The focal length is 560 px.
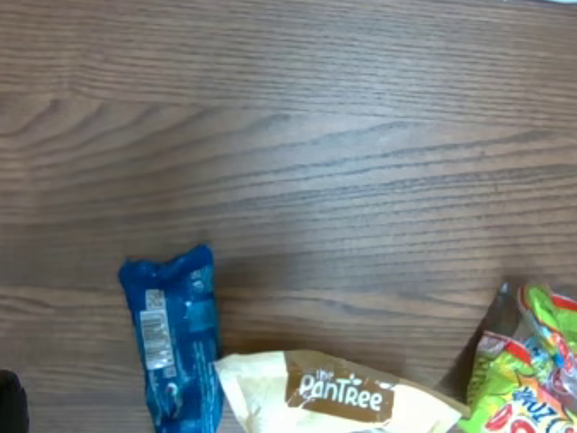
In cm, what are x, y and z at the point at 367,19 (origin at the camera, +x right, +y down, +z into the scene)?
(5.4, -13.4, 37.2)

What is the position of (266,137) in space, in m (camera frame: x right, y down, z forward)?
(-0.014, -0.053, 0.375)

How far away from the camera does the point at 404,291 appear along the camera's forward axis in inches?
15.29

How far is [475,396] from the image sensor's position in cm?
36.9

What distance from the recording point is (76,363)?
380mm

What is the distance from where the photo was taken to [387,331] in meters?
0.390

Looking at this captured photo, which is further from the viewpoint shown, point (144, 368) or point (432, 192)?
point (432, 192)

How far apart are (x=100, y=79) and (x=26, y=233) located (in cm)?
11.1

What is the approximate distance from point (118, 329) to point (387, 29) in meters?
0.271

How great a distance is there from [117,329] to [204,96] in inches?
6.51

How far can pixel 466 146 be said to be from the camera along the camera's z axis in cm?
38.3

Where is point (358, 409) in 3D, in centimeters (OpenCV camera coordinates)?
(4.4, 12.0, 34.3)

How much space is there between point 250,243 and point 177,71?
0.406ft

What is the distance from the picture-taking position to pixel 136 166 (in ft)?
1.219

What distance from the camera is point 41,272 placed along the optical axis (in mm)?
374

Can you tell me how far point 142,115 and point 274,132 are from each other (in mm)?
86

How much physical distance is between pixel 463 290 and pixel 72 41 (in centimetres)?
31.1

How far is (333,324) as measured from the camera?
1.271ft

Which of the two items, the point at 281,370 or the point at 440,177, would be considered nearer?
the point at 281,370

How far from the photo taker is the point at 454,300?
0.391m

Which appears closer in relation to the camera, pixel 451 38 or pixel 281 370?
pixel 281 370
